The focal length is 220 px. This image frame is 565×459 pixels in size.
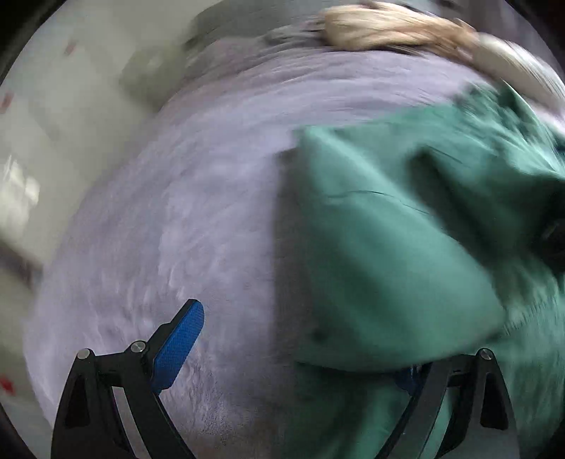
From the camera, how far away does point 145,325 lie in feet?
0.492

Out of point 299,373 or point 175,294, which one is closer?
point 299,373

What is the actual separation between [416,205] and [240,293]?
139mm

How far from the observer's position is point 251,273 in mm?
149

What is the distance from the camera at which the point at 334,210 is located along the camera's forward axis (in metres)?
0.136

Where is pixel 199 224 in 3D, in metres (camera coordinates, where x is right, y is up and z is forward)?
(-0.078, 0.013, 0.190)

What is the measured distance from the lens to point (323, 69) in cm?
39.5

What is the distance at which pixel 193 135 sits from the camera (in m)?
0.337

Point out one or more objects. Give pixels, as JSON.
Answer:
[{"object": "shirt", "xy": [388, 247]}]

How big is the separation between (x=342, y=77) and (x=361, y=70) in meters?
0.056

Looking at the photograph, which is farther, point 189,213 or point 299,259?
point 189,213

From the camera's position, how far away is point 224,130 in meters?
0.303

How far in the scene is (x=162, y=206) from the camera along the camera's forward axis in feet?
0.760

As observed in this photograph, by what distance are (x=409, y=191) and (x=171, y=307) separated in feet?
0.674

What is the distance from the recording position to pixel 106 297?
188 millimetres

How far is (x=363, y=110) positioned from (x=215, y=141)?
21.2cm

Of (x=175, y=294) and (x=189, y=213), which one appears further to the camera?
(x=189, y=213)

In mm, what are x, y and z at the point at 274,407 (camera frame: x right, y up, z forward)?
(-6, -94, 95)
